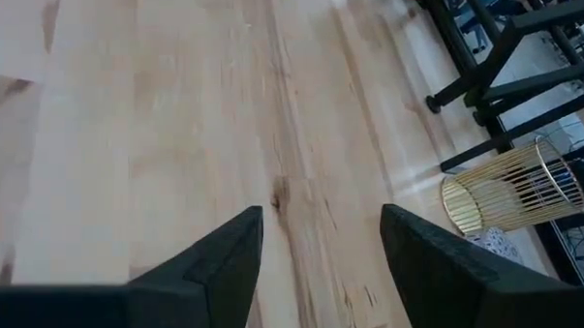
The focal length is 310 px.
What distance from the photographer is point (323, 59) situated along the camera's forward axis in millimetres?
337

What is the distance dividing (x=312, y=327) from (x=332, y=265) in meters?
0.045

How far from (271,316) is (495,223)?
294mm

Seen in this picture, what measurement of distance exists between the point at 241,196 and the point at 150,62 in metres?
0.111

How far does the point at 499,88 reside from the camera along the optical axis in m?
0.428

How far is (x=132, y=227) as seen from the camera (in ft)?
0.536

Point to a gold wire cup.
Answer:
(516, 191)

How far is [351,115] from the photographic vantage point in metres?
0.319

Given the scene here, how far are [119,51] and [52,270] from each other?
0.137 metres

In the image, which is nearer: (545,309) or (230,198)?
(545,309)

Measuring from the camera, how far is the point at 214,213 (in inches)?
7.55

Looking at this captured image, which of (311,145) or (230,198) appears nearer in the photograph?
(230,198)

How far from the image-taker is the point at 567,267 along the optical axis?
1.412 feet

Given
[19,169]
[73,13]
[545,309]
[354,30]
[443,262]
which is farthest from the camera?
[354,30]

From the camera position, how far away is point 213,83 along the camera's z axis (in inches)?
9.35

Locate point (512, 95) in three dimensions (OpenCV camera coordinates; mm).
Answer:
(309, -96, 430)

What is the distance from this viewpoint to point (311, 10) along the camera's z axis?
1.212 feet

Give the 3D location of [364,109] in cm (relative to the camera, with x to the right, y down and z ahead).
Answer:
(7.8, -5.8, 33.7)
